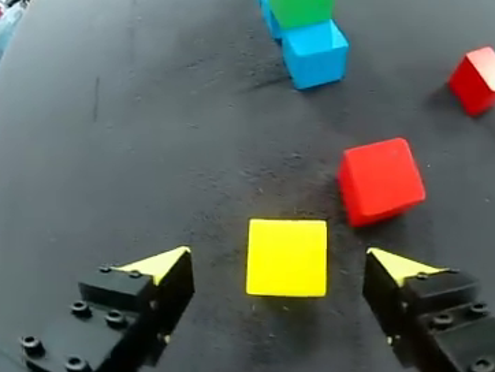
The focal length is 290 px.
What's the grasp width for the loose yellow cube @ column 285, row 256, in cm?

3.1 centimeters or so.

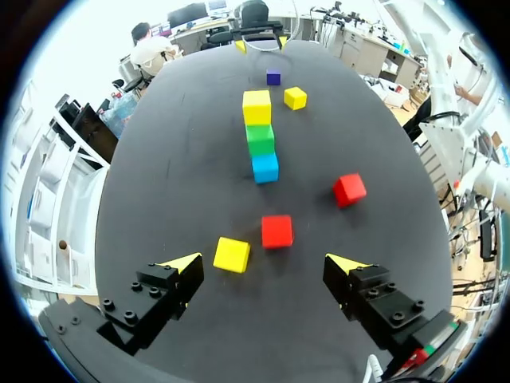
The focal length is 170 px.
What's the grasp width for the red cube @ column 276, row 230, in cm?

3.2 centimeters or so.

